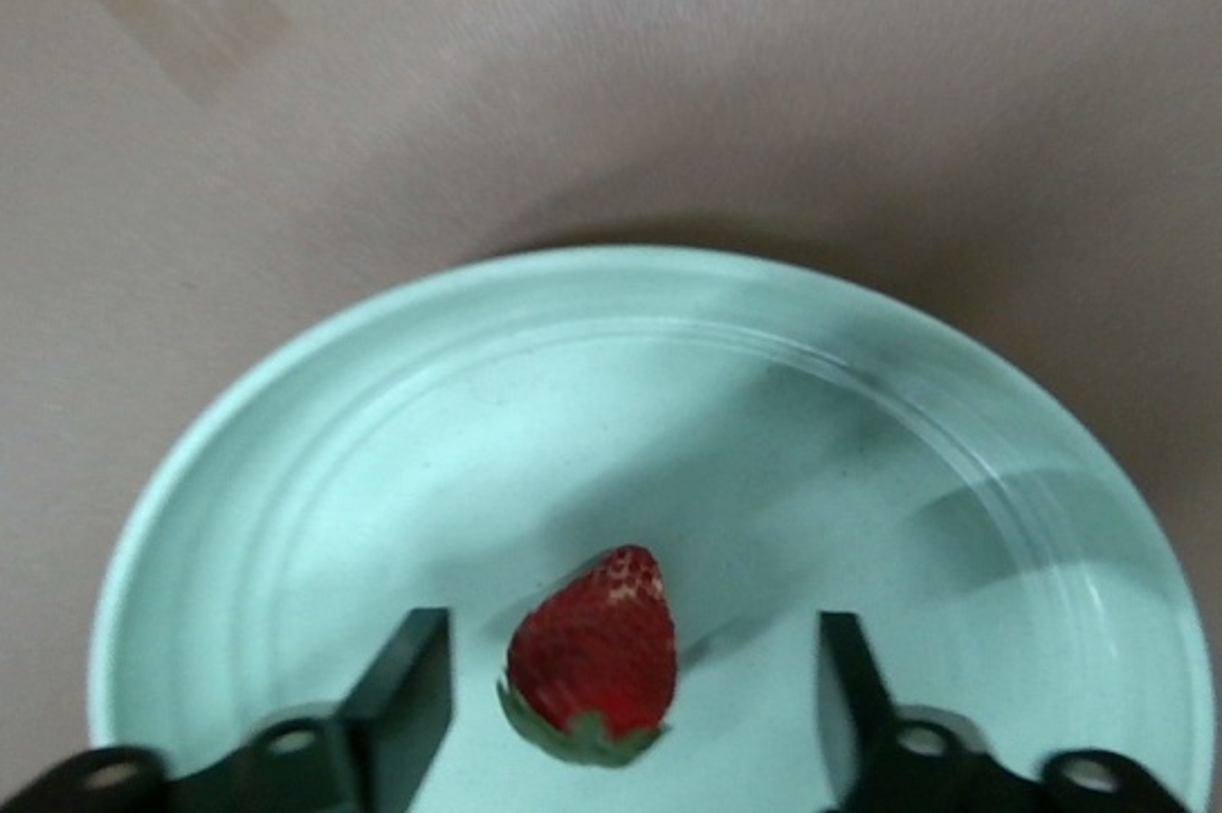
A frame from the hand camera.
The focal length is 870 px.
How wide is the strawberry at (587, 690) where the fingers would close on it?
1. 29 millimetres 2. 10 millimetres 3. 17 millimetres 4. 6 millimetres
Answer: 1
